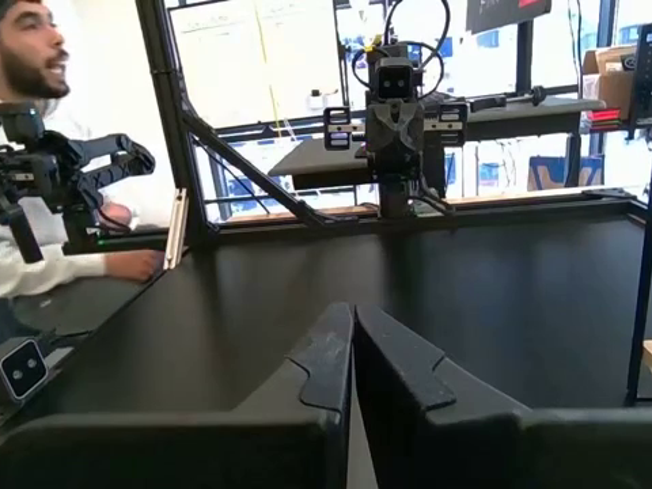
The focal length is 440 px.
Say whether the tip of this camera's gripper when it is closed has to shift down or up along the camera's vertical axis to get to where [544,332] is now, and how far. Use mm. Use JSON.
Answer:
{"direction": "down", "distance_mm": 65}

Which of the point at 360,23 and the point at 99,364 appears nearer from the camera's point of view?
the point at 99,364

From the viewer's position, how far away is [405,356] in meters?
0.07

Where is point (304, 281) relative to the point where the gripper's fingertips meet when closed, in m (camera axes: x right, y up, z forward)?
(-0.037, -0.032, 0.491)

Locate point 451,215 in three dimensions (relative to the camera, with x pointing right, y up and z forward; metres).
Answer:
(0.213, 0.050, 0.756)

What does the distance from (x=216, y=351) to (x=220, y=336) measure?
29 millimetres

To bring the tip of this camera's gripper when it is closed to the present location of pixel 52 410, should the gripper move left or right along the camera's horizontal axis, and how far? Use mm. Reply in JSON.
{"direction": "left", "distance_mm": 257}

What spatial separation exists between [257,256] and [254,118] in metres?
2.81

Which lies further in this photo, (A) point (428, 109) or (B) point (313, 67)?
(B) point (313, 67)

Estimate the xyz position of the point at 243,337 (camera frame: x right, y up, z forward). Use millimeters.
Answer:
(-90, -101, 479)

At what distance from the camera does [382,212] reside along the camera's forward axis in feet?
2.54

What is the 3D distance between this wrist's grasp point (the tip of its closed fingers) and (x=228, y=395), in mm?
312

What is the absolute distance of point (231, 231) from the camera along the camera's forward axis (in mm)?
821

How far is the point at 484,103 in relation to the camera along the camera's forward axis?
1.09 metres

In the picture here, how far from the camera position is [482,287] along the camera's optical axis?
53.0cm

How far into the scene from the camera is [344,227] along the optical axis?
0.78 metres

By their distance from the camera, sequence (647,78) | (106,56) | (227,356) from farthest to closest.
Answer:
1. (106,56)
2. (647,78)
3. (227,356)

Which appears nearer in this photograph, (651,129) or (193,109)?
(193,109)

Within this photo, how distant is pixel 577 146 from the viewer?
103.70 inches

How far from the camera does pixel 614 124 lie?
2.31 m

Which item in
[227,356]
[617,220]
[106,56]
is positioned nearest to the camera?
[227,356]

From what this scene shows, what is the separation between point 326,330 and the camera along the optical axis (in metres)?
0.09

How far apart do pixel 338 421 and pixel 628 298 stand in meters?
0.52

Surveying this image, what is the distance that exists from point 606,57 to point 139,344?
266.0cm

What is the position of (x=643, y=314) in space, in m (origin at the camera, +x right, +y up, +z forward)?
(0.222, -0.049, 0.313)

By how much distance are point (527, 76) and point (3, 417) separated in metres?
1.62

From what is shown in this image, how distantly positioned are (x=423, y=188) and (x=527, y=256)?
24.4 centimetres
